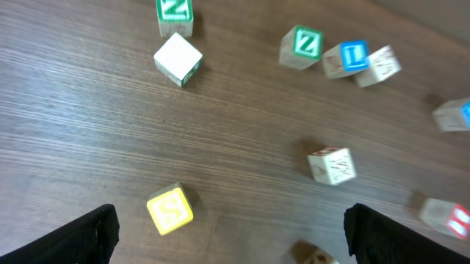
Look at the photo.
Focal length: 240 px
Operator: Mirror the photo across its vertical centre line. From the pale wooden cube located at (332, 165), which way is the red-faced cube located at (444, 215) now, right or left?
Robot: Left.
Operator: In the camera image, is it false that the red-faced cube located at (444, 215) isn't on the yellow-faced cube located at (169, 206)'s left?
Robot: No.
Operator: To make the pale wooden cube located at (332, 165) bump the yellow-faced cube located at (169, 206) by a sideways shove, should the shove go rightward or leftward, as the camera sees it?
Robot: Leftward.
